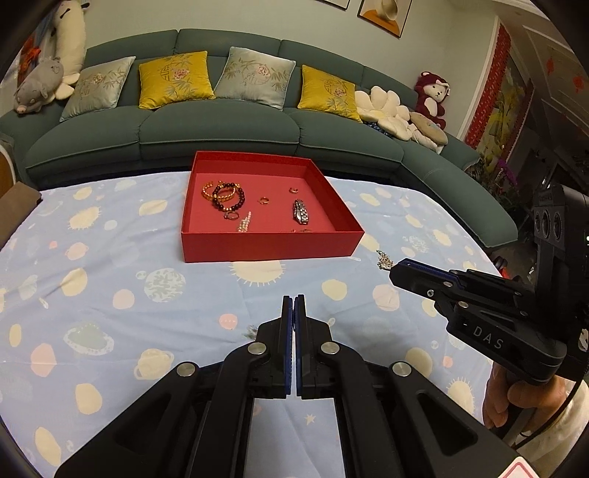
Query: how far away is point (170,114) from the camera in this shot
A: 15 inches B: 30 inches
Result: B
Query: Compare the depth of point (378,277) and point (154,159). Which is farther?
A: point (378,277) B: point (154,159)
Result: B
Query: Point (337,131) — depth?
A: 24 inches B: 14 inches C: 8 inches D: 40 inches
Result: D
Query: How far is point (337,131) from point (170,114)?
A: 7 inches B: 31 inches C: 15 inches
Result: B
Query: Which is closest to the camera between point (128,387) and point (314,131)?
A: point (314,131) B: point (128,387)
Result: B
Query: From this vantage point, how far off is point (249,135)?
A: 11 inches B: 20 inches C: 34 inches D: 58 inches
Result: C
